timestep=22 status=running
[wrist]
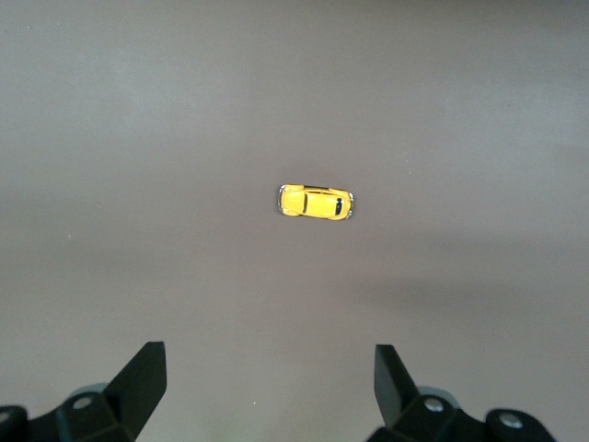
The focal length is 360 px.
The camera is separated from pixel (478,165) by 54 cm.
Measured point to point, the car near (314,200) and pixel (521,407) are 52 cm apart.
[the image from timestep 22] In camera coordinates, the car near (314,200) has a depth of 52 cm.
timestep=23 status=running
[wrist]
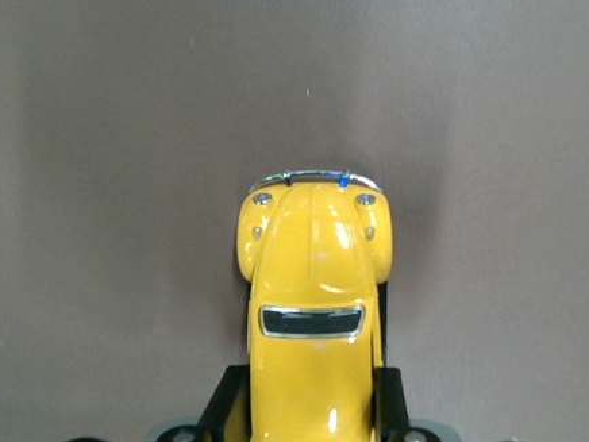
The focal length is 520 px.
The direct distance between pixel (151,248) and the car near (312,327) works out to 7 cm.
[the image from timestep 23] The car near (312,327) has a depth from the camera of 14 cm.
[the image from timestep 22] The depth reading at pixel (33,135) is 55 cm.
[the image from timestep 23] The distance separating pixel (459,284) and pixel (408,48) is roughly 8 cm.
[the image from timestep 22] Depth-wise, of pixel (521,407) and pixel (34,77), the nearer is pixel (34,77).
